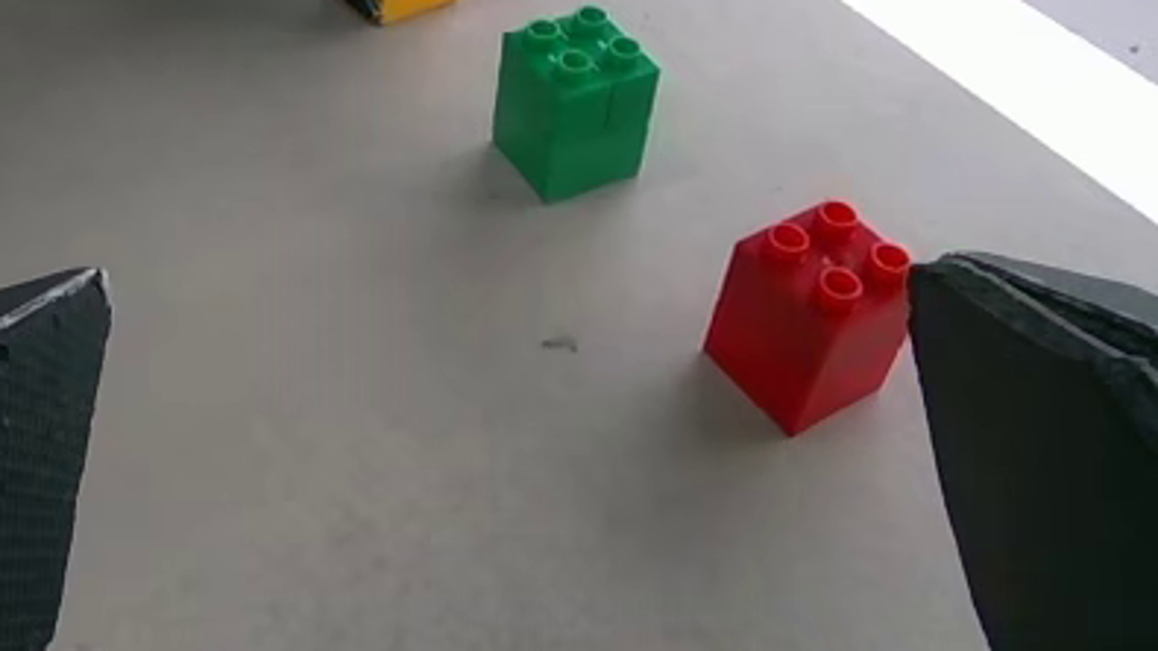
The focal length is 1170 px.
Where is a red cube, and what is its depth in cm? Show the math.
Pixel: (810, 309)
Edge pixels: (738, 386), (885, 239)
Span in the image = √((885 - 738)² + (386 - 239)²) = 208 px
True span ≈ 4.7 cm
Depth = focal length × true span / span in the image = 1170 × 4.7 / 208 = 26.4 cm
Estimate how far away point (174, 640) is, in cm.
21.8
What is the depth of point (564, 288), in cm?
29.0
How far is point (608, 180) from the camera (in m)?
0.32
